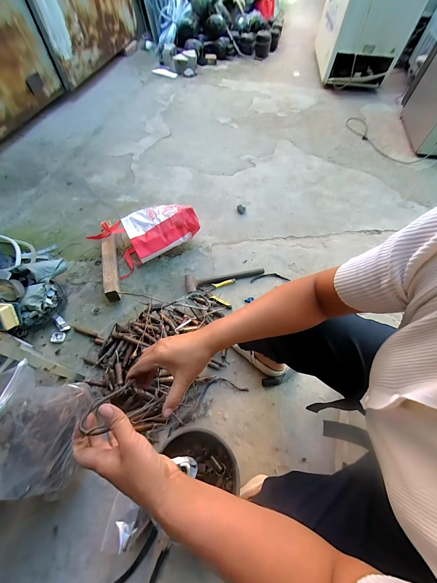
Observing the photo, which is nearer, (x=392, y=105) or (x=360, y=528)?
(x=360, y=528)

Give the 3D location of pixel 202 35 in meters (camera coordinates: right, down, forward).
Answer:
(-0.120, -1.910, 1.746)

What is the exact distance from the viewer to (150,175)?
4.660ft

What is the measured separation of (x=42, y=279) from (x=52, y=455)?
0.634 metres

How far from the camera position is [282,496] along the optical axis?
0.362 metres

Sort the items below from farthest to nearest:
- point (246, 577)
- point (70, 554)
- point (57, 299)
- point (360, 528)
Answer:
point (57, 299) > point (70, 554) > point (360, 528) > point (246, 577)

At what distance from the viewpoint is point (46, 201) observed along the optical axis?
1.269 metres

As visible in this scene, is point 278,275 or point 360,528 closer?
point 360,528

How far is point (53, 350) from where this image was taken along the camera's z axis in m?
0.879

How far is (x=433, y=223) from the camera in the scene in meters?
0.210

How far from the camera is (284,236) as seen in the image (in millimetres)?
1256

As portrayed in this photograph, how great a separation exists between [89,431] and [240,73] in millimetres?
2536

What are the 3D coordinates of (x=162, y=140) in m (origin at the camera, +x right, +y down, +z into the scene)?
(-0.366, -0.984, 1.520)

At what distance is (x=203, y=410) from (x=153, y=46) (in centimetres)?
271.5

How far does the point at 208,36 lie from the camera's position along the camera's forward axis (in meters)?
1.772

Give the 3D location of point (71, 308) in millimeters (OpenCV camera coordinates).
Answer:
(-601, 68, 958)

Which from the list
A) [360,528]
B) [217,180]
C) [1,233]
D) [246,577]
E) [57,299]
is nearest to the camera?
[246,577]

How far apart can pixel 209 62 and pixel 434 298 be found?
97.90 inches

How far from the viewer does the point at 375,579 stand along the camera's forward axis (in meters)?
0.207

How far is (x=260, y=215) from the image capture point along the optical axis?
1295mm

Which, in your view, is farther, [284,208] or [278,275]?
[284,208]

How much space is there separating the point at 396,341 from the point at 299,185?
1436 mm

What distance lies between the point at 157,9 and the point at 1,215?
6.708 ft
